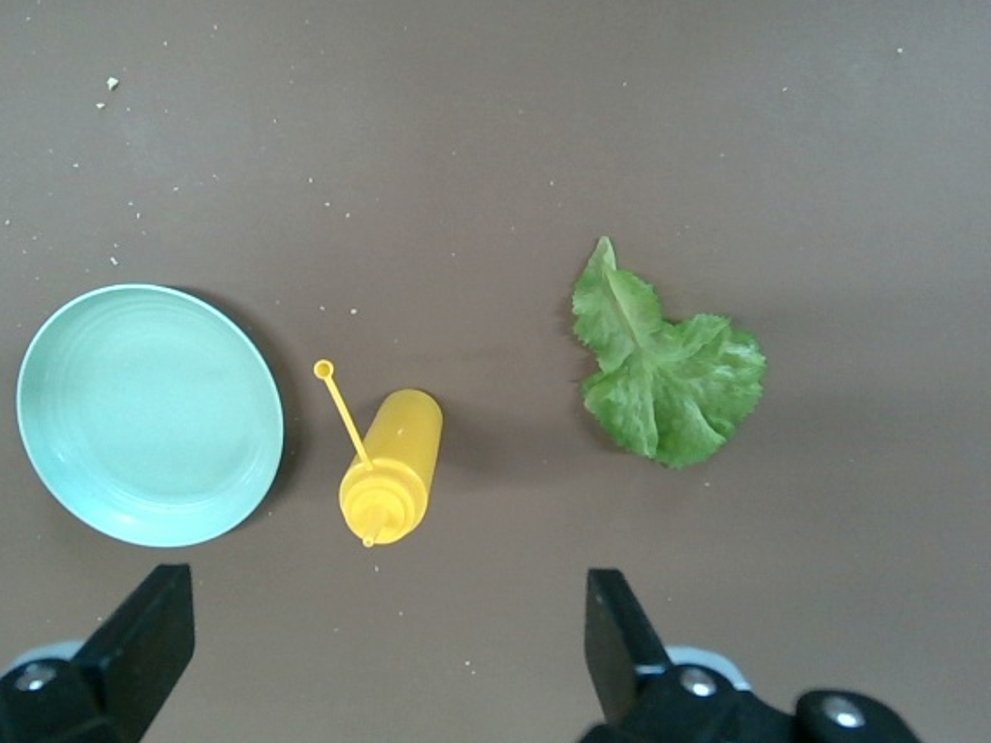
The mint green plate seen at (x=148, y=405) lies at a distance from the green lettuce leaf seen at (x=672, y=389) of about 382 millimetres.
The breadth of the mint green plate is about 195 millimetres.
